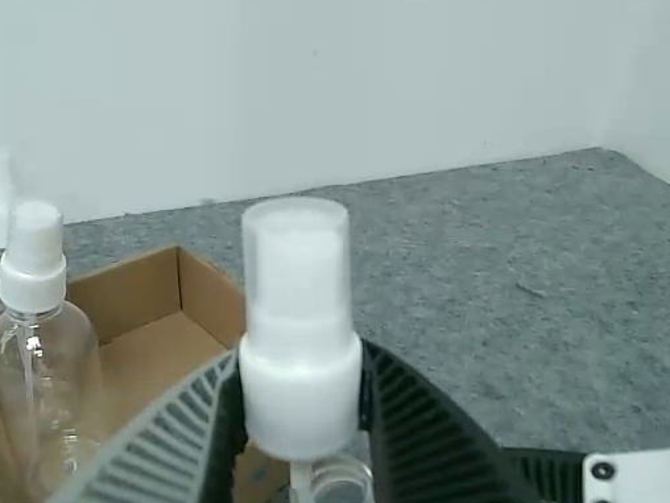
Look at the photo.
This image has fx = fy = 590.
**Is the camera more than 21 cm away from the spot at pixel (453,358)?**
yes

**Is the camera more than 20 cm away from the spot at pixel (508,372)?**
yes

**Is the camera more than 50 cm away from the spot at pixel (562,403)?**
no

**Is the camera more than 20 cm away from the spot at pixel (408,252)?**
yes

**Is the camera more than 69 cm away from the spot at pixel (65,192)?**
no

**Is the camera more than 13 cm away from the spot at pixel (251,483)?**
yes

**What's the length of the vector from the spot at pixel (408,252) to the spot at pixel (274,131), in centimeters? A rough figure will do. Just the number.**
17

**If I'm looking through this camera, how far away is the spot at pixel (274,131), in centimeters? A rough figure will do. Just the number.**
54

